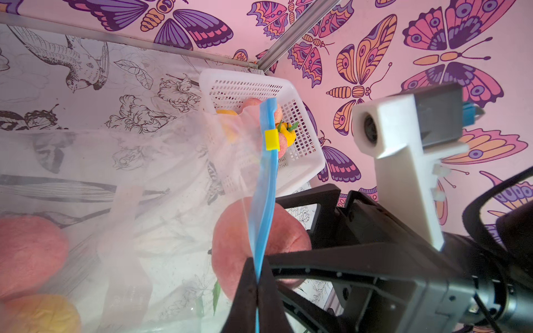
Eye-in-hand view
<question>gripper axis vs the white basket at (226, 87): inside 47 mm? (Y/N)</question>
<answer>N.</answer>
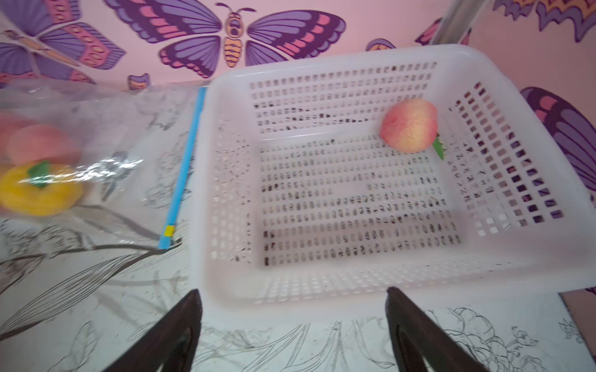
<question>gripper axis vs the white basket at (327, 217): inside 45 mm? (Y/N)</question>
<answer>N.</answer>
